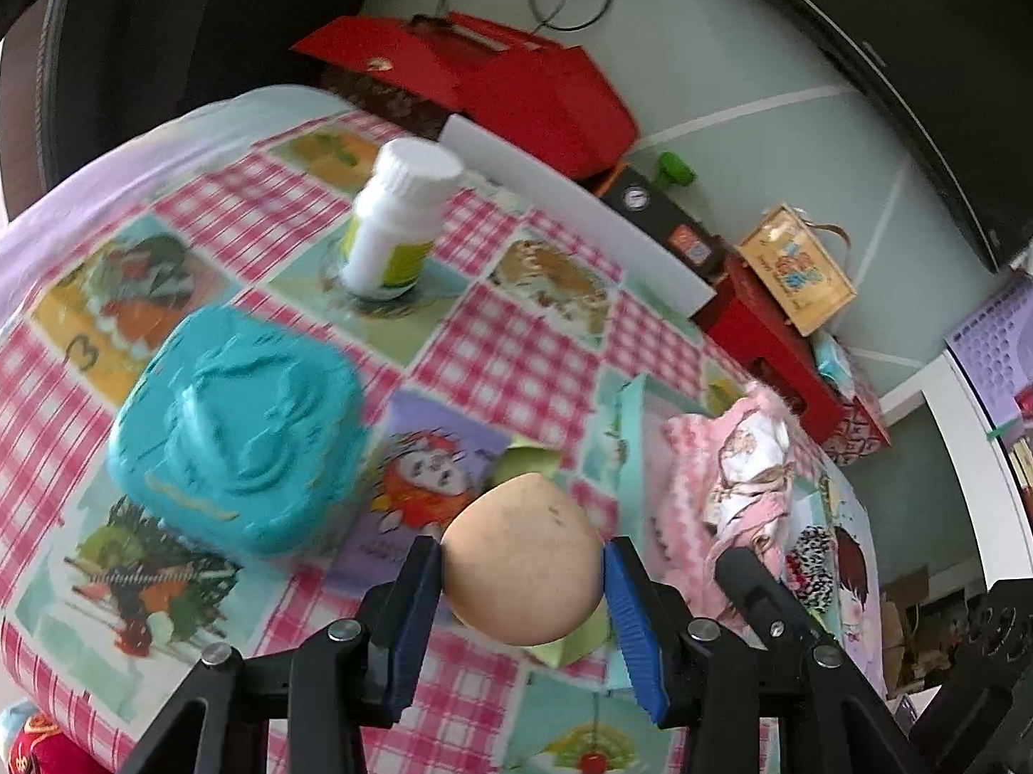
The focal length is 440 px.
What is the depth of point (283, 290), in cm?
24.2
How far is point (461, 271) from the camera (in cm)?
33.5
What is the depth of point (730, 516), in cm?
16.2
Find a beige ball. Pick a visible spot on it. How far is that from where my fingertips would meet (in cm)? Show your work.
Where the fingertips would meet: at (517, 550), depth ≈ 13.1 cm
Beige ball: at (522, 549), depth ≈ 11.3 cm
Forward = object depth - fingertip depth = 11.3 - 13.1 = -1.8 cm
Right of the fingertips ≈ 0.1 cm
Down from the fingertips ≈ -0.5 cm
Total distance = √(forward² + right² + down²) = √((-1.8)² + 0.1² + (-0.5)²) = 1.9 cm
